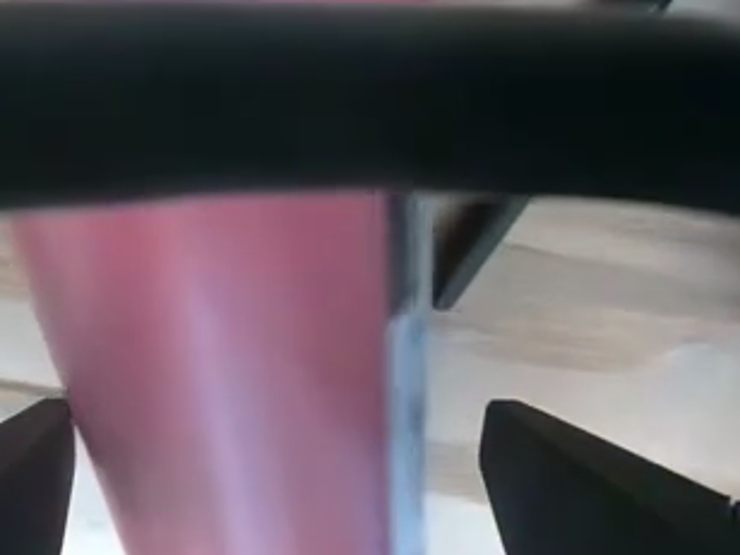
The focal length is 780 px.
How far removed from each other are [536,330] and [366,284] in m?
0.065

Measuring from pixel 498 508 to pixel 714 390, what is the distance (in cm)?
6.7

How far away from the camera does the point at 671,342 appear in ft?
0.483

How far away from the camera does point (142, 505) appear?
0.319 feet

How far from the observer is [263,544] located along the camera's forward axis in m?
0.098

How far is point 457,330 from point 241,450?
61mm

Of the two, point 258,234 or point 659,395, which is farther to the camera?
point 659,395

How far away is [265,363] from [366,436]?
0.065 feet

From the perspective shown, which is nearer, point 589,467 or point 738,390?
point 589,467

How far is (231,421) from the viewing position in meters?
0.086

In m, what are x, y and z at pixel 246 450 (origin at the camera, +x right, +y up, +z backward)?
(-0.014, -0.020, -0.089)

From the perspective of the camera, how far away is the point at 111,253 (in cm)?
7.5

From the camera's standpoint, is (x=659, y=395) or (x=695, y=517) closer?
(x=695, y=517)

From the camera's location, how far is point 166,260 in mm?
74

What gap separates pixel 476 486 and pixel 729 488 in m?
0.051

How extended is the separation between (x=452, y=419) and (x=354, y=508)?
0.057m

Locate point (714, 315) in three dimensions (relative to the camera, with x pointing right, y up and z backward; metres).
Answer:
(0.057, -0.007, -0.144)

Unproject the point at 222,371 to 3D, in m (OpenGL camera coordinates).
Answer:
(-0.016, -0.010, -0.082)

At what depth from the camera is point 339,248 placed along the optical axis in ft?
0.263

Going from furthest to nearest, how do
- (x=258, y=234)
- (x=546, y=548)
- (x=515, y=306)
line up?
1. (x=515, y=306)
2. (x=546, y=548)
3. (x=258, y=234)

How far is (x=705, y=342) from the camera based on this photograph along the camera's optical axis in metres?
0.148

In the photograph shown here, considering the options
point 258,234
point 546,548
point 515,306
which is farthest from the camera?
point 515,306

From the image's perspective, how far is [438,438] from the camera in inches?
6.22
